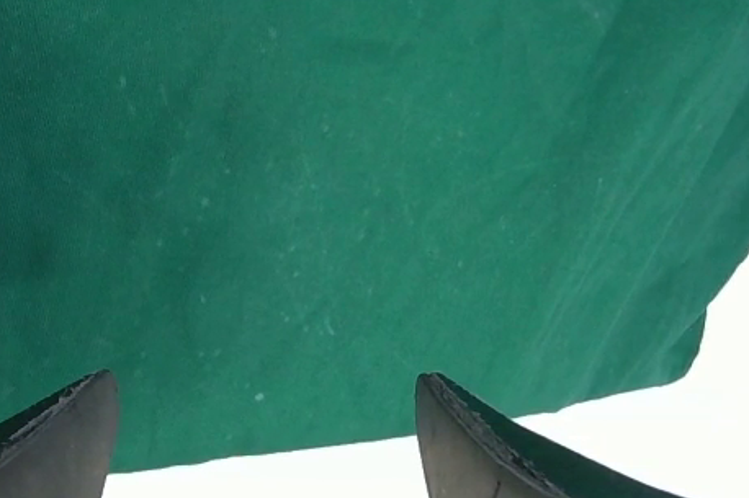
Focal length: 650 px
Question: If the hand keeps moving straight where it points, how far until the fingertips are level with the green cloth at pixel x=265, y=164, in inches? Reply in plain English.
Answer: Looking down the gripper's axis, the fingertips are behind the green cloth at pixel x=265, y=164 by 3.1 in.

